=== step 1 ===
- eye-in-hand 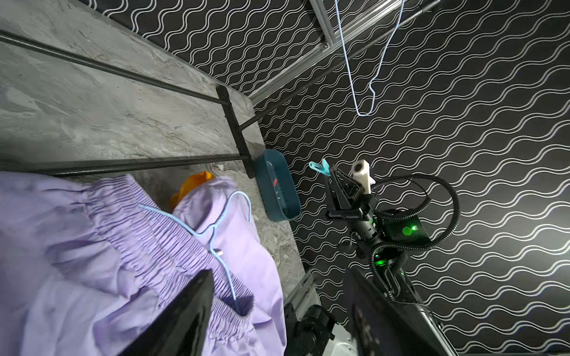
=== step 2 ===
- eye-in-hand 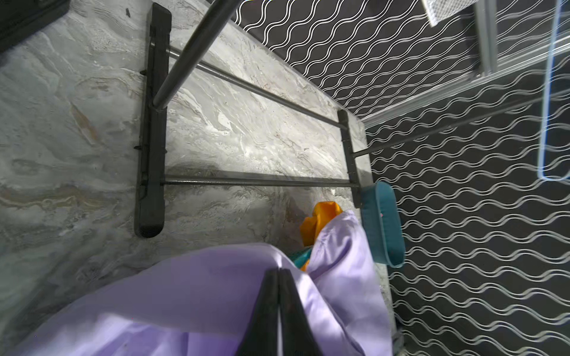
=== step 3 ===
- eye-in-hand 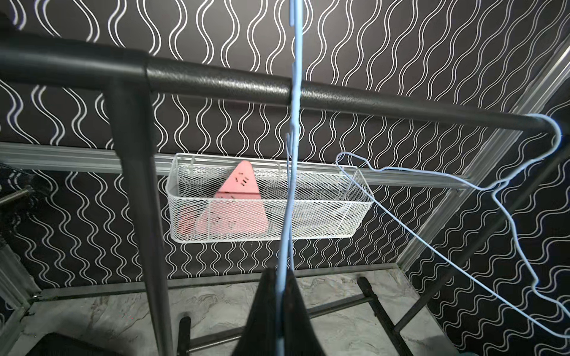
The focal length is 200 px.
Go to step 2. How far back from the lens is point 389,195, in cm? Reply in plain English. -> Depth: 72.9 cm.
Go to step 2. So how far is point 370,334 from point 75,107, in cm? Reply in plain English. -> It comes to 47.7 cm.
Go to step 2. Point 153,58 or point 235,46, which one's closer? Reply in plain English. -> Point 153,58 is the nearer one.
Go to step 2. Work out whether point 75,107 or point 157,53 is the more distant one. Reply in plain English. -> Point 157,53 is further away.
